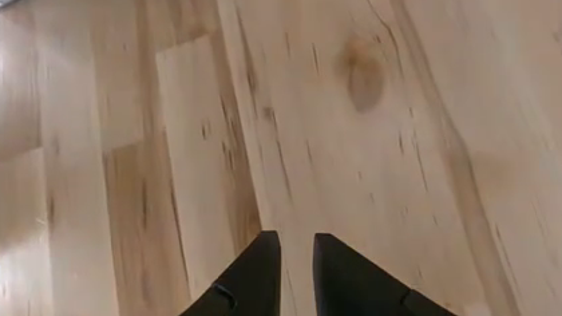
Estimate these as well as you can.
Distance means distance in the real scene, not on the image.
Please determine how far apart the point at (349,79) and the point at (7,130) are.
Straight line: 22.9 cm.
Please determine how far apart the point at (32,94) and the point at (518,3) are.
Straight line: 28.6 cm.
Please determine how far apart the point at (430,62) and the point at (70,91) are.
Straight line: 21.5 cm.
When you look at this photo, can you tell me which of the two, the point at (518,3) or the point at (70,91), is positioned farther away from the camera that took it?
The point at (70,91) lies farther out.
